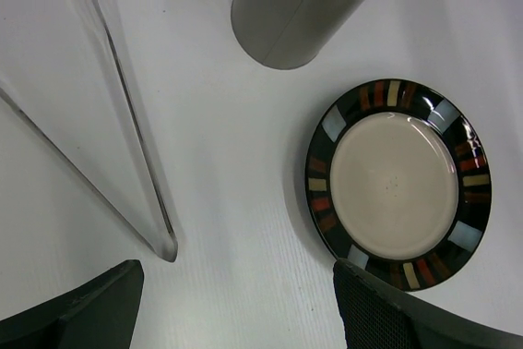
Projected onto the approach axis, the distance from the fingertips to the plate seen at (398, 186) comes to 20.0 cm.
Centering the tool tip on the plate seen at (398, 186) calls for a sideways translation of 17.7 cm right.
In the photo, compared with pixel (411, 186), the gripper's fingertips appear lower.
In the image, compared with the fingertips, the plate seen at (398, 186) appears higher.
